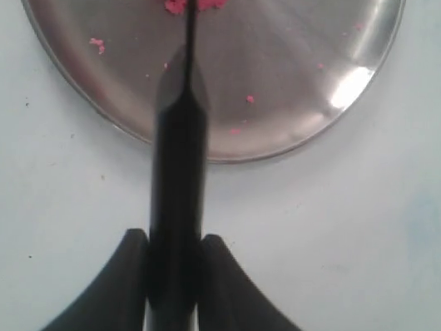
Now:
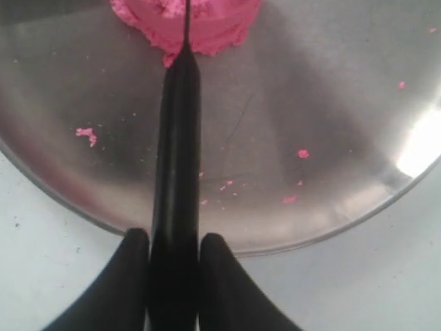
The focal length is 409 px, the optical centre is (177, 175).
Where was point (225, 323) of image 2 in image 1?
on the gripper
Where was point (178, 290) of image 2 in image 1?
on the gripper
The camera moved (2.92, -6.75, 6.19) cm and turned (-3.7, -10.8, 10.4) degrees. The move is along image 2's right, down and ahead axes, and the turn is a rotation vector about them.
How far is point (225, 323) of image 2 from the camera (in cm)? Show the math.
Same point in image 1: it moves with the camera, so can't triangulate
Depth ≈ 7.6 cm
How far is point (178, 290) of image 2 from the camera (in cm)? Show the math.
Same point in image 1: it moves with the camera, so can't triangulate
Depth ≈ 9.9 cm
